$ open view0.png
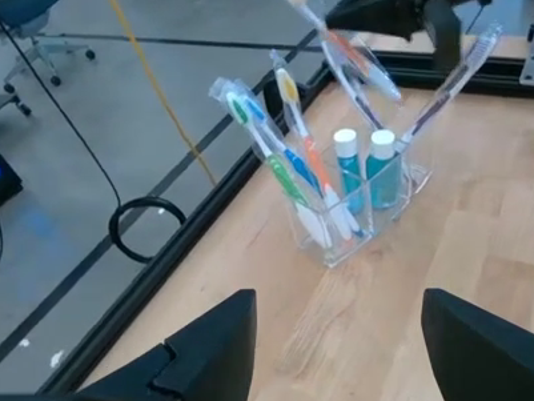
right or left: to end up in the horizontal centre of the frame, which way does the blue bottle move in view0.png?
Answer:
left
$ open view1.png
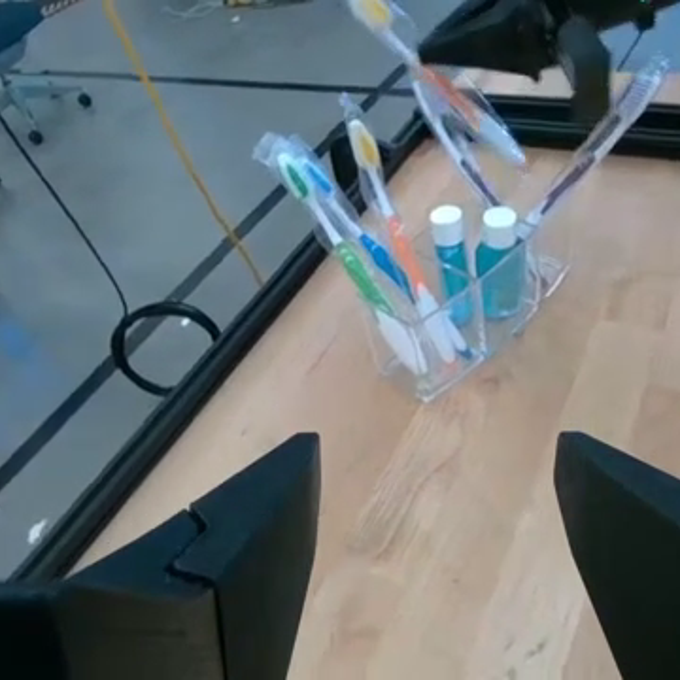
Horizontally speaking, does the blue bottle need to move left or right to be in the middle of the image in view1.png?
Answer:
left
